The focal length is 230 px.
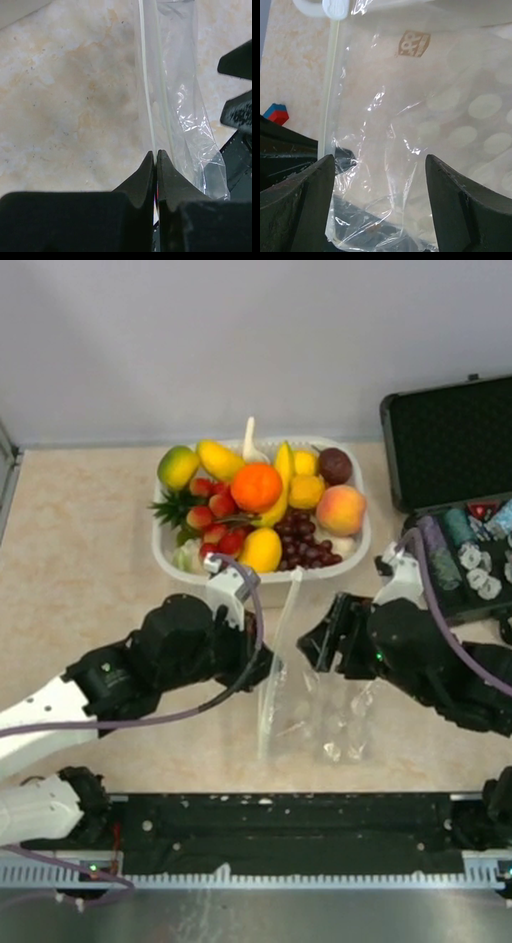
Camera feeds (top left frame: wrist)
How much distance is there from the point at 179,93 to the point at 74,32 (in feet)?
0.583

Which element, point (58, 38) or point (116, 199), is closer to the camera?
point (116, 199)

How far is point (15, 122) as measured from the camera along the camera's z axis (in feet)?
0.915

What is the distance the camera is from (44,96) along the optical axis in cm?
29.2

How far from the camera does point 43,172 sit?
28.3cm

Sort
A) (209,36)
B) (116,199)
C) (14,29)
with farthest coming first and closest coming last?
(209,36), (14,29), (116,199)

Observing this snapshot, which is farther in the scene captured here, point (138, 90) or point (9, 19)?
point (138, 90)

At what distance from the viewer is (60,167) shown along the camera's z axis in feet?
0.952

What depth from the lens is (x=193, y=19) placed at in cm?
38.8

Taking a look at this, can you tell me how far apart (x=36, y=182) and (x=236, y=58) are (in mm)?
249

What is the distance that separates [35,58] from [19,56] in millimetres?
17

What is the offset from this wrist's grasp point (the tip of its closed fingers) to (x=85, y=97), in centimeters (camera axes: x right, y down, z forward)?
(-7.3, -5.6, 16.2)

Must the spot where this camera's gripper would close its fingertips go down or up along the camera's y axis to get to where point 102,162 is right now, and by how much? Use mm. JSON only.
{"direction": "down", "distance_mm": 30}

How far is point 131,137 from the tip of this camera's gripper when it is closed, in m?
0.179

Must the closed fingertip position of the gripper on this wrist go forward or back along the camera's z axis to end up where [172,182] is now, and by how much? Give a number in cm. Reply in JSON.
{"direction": "back", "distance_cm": 5.8}

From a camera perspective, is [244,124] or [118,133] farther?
[118,133]

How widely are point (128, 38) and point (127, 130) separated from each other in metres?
0.137

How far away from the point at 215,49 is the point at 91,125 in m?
0.270

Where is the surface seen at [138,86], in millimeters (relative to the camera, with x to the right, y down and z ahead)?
(19, -59, 337)

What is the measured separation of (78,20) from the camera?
0.317 m

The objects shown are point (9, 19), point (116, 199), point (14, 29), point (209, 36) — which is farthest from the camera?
point (209, 36)

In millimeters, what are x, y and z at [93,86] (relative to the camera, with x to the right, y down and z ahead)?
(-42, -53, 314)

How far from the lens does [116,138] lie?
31.8 centimetres

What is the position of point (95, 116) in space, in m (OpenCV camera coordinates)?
(-0.040, -0.013, 0.311)

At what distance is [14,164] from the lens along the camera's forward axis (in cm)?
27.4

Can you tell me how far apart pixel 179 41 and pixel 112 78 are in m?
0.139

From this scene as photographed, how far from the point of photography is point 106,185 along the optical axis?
30.7 cm
